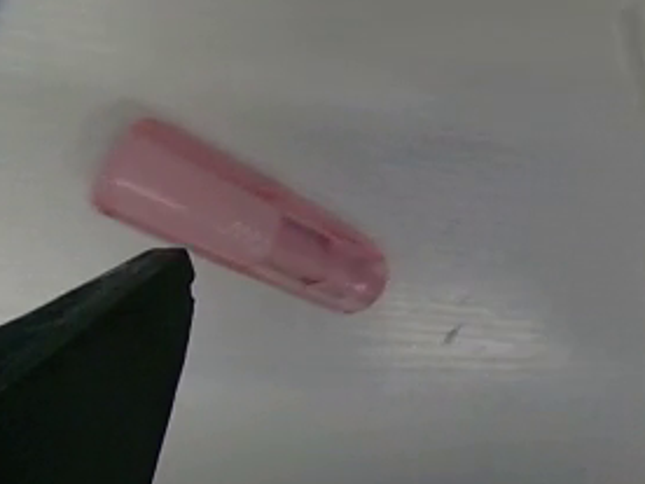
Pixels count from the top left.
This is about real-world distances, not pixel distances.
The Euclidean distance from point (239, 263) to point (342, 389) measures 5.6 cm.
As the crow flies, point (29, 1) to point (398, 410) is 15.8 cm.
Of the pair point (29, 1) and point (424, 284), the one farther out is point (424, 284).
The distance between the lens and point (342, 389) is 28.5 cm.
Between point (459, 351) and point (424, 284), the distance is 2.6 cm.
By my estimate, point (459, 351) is 28.7 cm from the camera.
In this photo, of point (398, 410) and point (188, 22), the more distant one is point (398, 410).
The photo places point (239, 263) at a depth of 25.7 cm.
